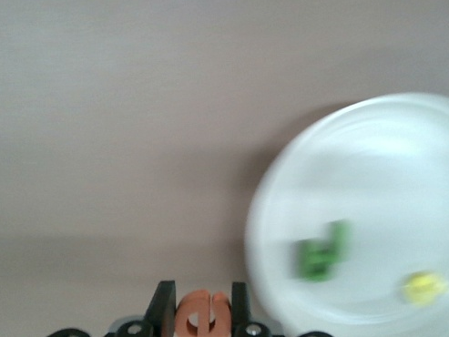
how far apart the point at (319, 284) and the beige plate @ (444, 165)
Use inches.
roughly 5.1 in
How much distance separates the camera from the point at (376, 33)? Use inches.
9.9 in or so.
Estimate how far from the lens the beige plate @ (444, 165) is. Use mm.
The camera is 260 mm from the beige plate @ (444, 165).
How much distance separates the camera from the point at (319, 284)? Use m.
Its depth is about 0.274 m.
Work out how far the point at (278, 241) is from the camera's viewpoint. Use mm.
Approximately 263 mm.
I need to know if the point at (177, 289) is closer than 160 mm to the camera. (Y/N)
N.
